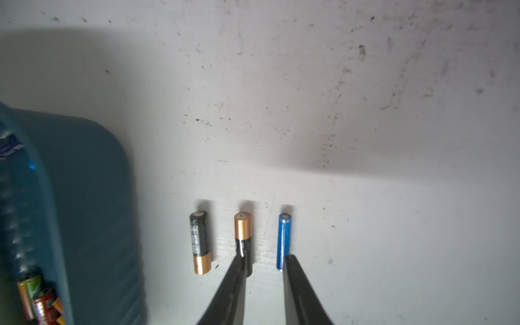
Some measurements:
**Question:** how far forward along the gripper's pointing direction is the blue battery at <284, 219> relative to the finger tips
[millimeters] Tell me briefly.
**Answer:** About 46 millimetres, forward only.

**Question:** Robot, is the copper-capped battery at <197, 217> under 100 millimetres from your finger tips?
**Answer:** yes

**Question:** Find the depth of the red battery at <44, 297>. [millimeters] Tell me briefly.
**Answer:** About 184 millimetres from the camera.

**Question:** How should I move — left/right, up/down — so the gripper aims at the red battery at <44, 297> in millimeters? Answer in a sentence.
**Answer:** Correction is 220 millimetres to the left and 109 millimetres down.

**Question:** The blue battery at <284, 219> sideways from the fingers: how far in millimeters? Answer in a sentence.
**Answer:** That's 18 millimetres to the right.

